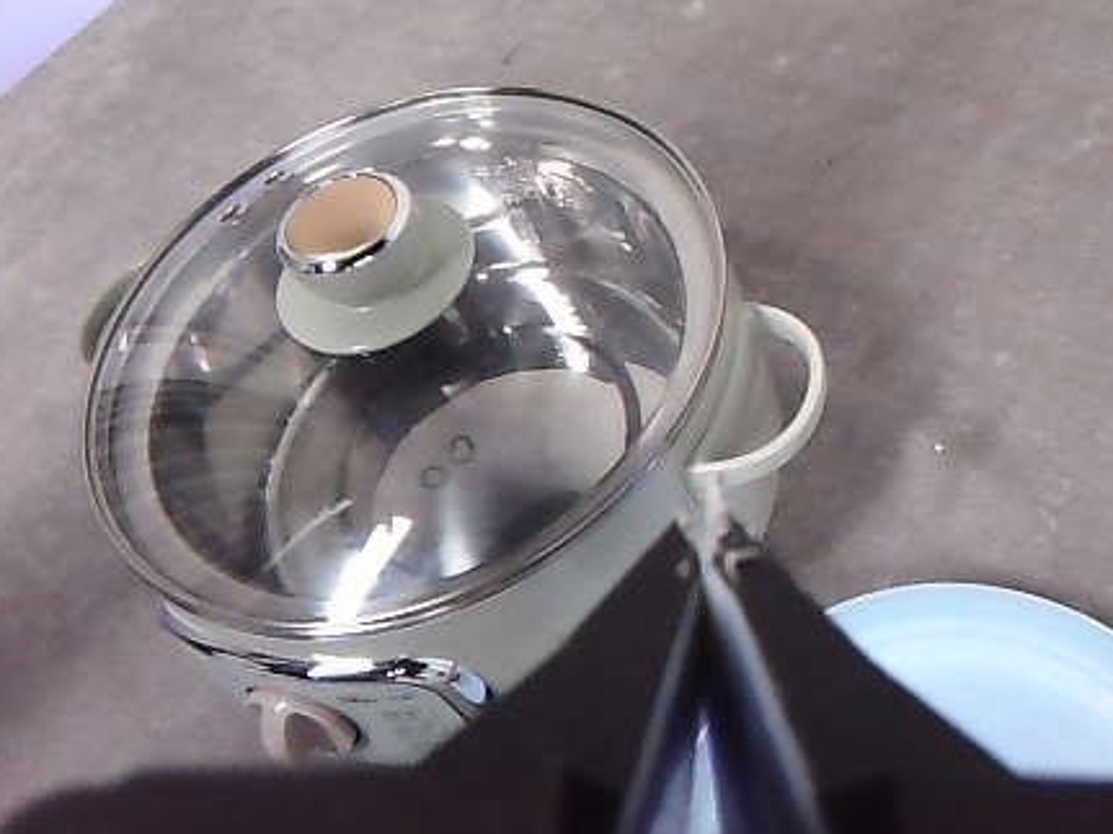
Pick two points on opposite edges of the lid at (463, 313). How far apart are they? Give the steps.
True size: about 20.9 cm
Edges: (129, 558), (677, 157)
Size in the image = sqrt((677 - 129)^2 + (558 - 157)^2) = 679 px
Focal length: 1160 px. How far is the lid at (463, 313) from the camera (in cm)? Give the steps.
Depth = focal length * true size / size in the image = 1160 * 20.9 / 679 = 35.7 cm
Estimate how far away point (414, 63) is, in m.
0.69
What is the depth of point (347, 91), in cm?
68.4
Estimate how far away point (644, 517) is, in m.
0.34
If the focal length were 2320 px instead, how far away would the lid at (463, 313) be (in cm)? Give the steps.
Depth = focal length * true size / size in the image = 2320 * 20.9 / 679 = 71.4 cm
